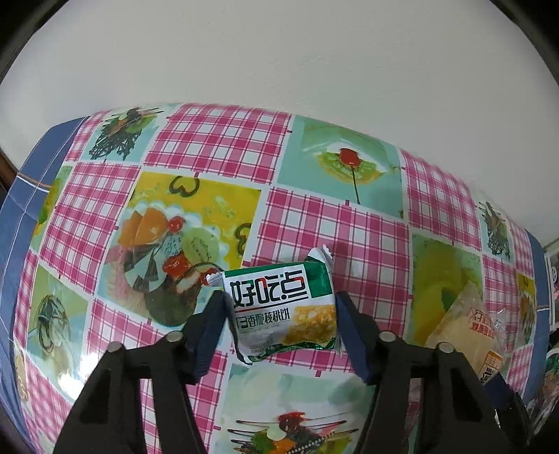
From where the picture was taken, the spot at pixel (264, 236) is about 15.1cm away.
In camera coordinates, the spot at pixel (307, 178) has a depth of 16.8cm.
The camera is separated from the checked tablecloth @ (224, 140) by 17.3cm.
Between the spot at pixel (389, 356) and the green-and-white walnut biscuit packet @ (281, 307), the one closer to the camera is the spot at pixel (389, 356).
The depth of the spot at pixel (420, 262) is 15.3cm.
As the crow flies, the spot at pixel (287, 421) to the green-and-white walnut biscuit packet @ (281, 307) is 9.0cm.
